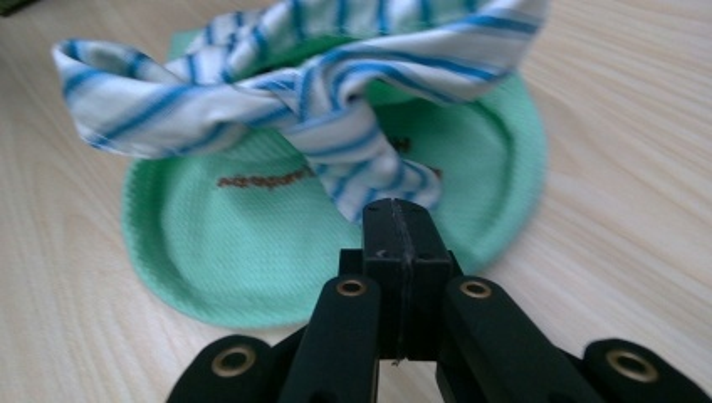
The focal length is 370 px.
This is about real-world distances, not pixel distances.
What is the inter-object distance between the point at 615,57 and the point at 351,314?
0.19m

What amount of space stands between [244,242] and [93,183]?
97mm

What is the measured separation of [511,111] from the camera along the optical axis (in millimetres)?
134

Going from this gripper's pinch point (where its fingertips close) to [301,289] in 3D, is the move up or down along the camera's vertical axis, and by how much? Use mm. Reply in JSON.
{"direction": "down", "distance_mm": 20}

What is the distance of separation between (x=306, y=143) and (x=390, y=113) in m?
0.07

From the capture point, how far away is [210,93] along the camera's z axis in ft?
0.28

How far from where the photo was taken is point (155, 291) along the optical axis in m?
0.14

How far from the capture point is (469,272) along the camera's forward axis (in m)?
0.11

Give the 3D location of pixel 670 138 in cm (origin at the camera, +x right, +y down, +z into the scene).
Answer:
(13.0, -2.6, 14.9)

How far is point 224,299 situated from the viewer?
12.1 cm

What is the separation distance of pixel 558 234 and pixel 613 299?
0.03 m

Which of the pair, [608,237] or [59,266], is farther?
[59,266]

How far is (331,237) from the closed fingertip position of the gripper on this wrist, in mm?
19

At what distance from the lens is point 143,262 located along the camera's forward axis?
143mm

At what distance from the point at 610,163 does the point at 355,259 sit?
12.4 cm

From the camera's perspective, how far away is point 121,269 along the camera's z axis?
5.93 inches

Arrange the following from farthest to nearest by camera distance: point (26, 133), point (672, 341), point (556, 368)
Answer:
point (26, 133) → point (672, 341) → point (556, 368)

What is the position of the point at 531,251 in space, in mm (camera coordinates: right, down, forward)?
(65, 18, 134)

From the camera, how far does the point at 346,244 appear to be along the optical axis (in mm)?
117

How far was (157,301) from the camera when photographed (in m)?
0.14

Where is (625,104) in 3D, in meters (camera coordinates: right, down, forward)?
(0.119, -0.042, 0.159)

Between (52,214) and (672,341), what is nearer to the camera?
(672,341)

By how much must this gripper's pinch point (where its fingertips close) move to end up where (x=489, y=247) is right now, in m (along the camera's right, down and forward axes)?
(0.036, 0.009, 0.009)

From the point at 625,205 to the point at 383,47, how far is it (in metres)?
0.12

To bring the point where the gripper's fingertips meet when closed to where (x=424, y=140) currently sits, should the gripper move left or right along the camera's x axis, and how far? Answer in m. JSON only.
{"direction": "right", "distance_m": 0.020}

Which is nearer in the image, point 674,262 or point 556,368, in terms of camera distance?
point 556,368

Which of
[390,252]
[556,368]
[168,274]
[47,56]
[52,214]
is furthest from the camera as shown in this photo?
[47,56]
